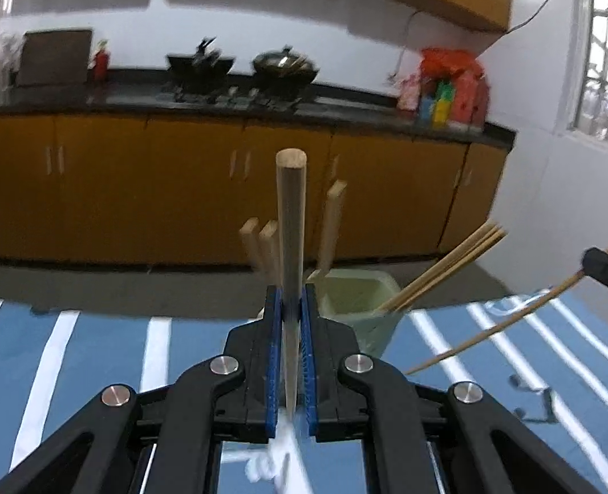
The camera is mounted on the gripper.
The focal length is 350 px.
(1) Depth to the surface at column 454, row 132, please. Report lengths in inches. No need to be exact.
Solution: 66 inches
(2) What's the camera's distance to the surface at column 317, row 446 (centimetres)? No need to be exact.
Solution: 33 centimetres
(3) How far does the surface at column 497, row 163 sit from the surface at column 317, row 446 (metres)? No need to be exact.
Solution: 2.00 metres
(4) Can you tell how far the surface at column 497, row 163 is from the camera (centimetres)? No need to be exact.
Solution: 183 centimetres
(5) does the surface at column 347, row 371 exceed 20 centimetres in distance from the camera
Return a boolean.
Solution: false
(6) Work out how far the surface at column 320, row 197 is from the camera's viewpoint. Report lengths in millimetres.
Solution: 1571 millimetres
